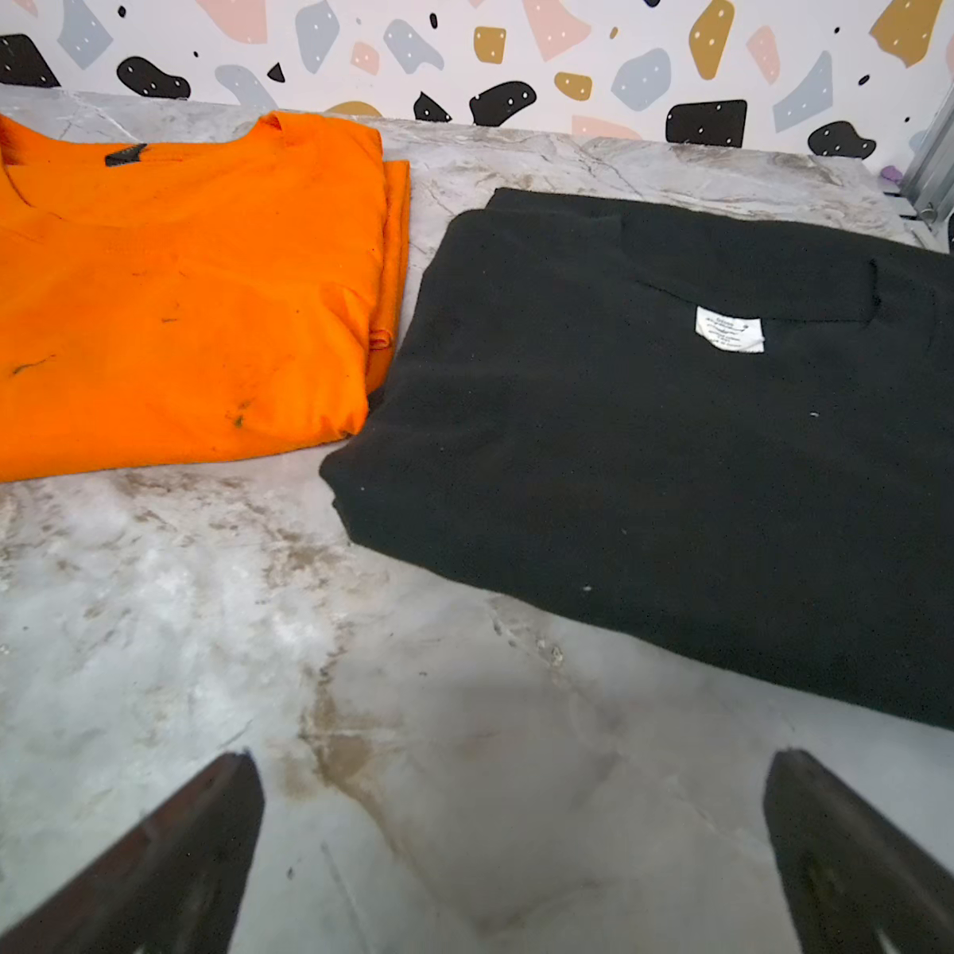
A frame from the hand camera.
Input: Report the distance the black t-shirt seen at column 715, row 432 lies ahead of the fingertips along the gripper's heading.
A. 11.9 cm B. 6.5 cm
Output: A
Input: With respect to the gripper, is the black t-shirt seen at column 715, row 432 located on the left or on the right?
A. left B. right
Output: B
